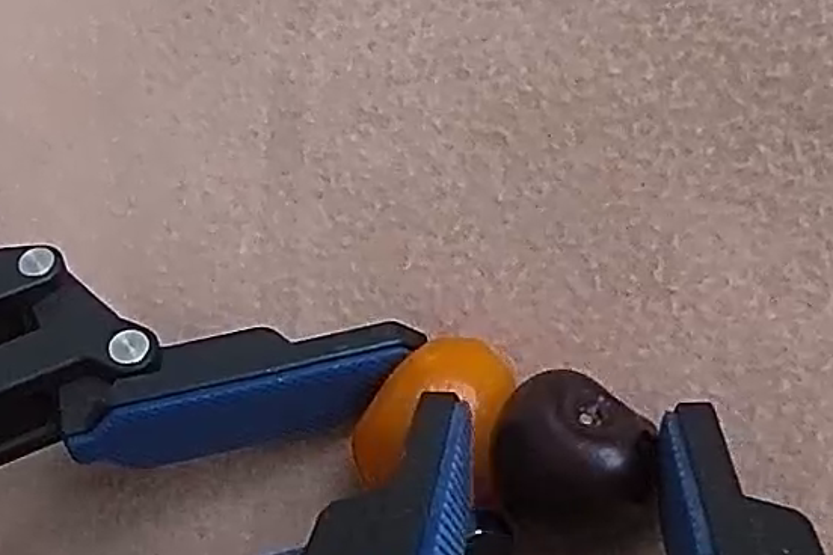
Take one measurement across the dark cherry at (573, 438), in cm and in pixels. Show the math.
Actual size ≈ 2.1 cm
Endpoints: (573, 371), (573, 524)
Apparent size = 524 - 371 = 153 px
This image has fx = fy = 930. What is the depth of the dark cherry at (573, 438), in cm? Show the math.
Distance from the camera = focal length * actual size / apparent size = 930 * 2.1 / 153 = 12.8 cm
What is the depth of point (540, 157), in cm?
15.4
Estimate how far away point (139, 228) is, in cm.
18.1
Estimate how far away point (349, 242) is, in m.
0.161
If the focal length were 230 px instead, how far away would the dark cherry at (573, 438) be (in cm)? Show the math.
Distance from the camera = focal length * actual size / apparent size = 230 * 2.1 / 153 = 3.2 cm
